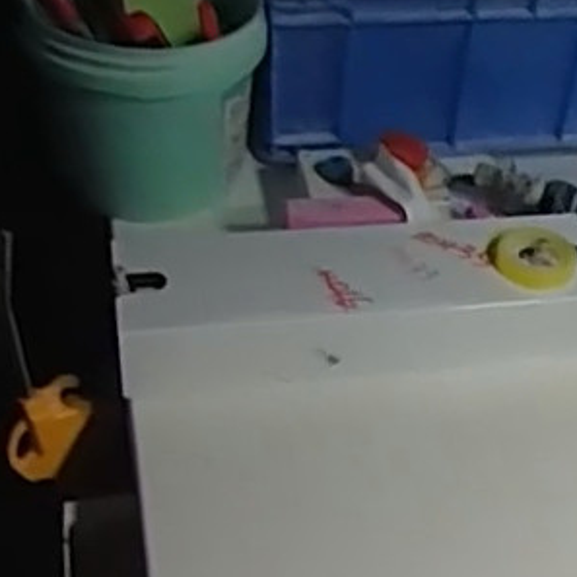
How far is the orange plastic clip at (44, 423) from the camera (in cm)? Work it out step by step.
Opposite edges: (73, 376), (17, 475)
Real size: about 5.8 cm
Apparent size = sqrt((73 - 17)^2 + (475 - 376)^2) = 114 px
Focal length: about 1100 px
Distance from the camera = focal length * real size / apparent size = 1100 * 5.8 / 114 = 56.0 cm
